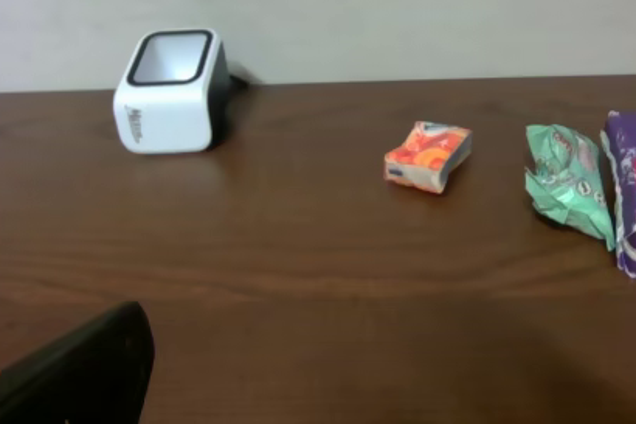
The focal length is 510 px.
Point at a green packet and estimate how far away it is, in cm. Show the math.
Location: (565, 180)
Opposite edges: (530, 196), (600, 182)
Apparent span = sqrt((600 - 530)^2 + (196 - 182)^2) = 71 px
Actual span: about 5.2 cm
Distance = focal length * actual span / apparent span = 510 * 5.2 / 71 = 37.4 cm
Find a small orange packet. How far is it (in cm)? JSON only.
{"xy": [435, 149], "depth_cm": 41.3}
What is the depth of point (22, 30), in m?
0.596
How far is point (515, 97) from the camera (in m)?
0.573
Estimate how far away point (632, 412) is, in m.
0.253
